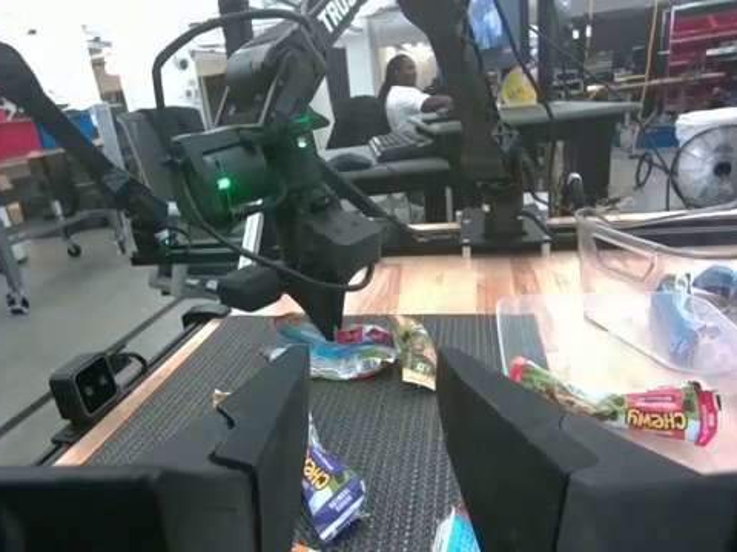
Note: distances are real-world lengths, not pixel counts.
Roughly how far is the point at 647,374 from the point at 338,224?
0.29m

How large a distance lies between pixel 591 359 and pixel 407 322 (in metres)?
0.17

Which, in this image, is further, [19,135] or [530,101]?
[19,135]

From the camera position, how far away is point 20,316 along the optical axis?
311.4cm

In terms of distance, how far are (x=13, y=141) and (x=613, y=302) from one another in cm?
389.8

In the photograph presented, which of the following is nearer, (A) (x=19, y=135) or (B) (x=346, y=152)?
(B) (x=346, y=152)

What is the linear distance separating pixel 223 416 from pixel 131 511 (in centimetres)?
3.6

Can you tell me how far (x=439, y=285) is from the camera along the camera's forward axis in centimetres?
66.2

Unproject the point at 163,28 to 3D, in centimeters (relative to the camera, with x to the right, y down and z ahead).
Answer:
(-185.0, -223.9, 436.2)

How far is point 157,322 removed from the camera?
9.296 feet

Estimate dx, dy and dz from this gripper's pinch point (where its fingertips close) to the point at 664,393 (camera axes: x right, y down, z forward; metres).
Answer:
(0.195, 0.059, 0.239)

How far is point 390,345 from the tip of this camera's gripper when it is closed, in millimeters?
388

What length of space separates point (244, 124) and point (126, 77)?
16.116ft

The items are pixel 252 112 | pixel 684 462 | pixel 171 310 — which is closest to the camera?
pixel 684 462

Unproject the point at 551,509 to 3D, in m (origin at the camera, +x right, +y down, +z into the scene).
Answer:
(0.023, 0.029, 0.064)

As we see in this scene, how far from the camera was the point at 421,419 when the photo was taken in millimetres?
400

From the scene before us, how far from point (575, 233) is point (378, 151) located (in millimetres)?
718

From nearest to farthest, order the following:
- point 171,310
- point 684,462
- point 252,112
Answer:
point 684,462 → point 252,112 → point 171,310

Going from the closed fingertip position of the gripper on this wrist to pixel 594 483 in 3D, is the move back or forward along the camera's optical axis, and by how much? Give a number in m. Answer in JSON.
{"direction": "back", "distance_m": 0.052}

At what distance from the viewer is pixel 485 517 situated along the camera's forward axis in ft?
0.28

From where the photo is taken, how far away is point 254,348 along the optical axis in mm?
540

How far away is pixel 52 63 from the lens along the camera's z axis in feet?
14.36

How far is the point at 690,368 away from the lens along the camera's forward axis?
434 mm

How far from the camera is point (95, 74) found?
443.5 centimetres

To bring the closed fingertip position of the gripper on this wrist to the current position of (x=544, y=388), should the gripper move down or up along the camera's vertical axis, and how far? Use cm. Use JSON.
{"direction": "down", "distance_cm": 6.3}

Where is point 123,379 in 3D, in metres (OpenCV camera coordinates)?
(-0.243, 0.103, 0.477)

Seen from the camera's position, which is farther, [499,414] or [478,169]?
[478,169]
